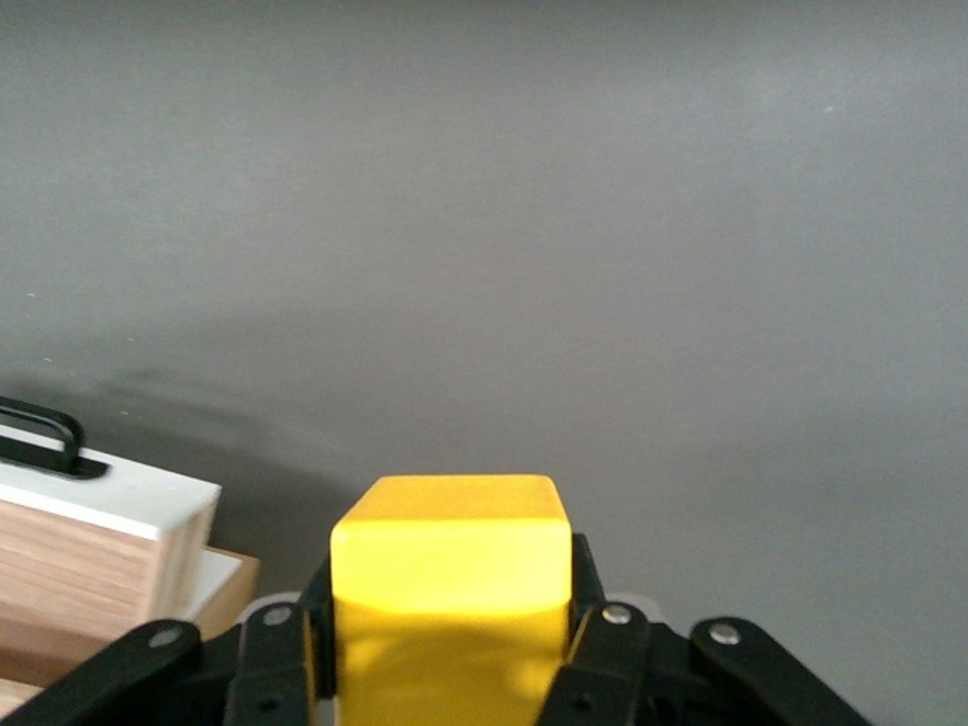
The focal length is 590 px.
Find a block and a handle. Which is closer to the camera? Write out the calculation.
Block: at (451, 566), depth ≈ 11.6 cm
Handle: at (65, 462), depth ≈ 38.1 cm
Depths: 11.6 < 38.1
Closer to the camera: block
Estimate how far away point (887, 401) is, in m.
0.535
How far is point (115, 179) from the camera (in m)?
0.499
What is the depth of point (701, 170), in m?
0.501
